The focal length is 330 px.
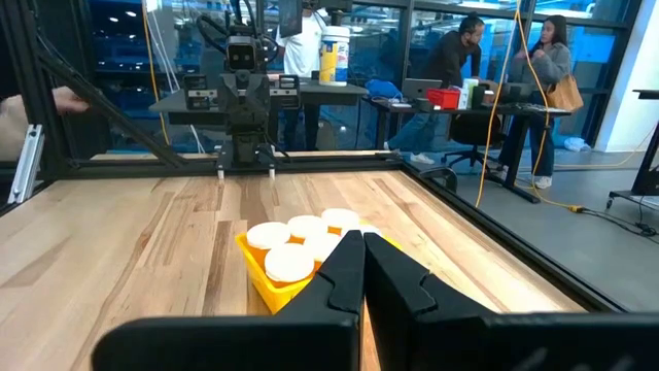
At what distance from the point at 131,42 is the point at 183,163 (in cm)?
316.0

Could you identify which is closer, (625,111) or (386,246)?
(386,246)

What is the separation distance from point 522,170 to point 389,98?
1733mm

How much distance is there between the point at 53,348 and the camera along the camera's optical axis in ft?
0.934

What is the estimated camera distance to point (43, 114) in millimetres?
588

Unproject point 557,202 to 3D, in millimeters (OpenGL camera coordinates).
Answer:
(1953, -137, -2926)

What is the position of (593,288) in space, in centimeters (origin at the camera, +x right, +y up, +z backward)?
(29.7, -11.6, -38.2)

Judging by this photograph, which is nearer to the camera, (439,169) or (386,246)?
(386,246)

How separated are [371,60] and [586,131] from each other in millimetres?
3189

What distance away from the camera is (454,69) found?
2682 millimetres

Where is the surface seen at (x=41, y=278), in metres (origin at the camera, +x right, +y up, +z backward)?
(-0.328, -0.102, -0.369)

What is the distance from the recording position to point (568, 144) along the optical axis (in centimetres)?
442.6

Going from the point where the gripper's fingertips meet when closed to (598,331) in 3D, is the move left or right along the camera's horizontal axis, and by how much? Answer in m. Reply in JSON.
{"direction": "right", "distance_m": 0.018}

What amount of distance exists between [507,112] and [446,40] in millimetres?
777

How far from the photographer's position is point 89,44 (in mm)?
3079

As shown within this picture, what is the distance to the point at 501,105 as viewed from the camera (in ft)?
8.720

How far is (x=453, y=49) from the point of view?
8.920ft

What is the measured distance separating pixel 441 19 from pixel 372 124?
1.518 metres

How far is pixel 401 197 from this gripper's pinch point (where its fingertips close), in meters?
0.558

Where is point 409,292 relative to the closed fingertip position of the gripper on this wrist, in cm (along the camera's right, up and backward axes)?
(0.4, -0.2, 4.3)

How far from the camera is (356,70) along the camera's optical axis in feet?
11.504

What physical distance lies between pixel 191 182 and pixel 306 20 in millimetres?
973

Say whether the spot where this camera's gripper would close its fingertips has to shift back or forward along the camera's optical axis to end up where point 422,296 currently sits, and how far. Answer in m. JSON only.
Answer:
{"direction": "back", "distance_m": 0.044}

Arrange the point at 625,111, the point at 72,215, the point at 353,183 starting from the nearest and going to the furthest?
the point at 72,215 → the point at 353,183 → the point at 625,111

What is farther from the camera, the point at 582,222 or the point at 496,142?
the point at 496,142

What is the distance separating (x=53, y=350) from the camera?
283 millimetres

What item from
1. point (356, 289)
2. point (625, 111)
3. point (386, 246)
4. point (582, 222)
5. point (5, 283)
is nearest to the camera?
point (356, 289)
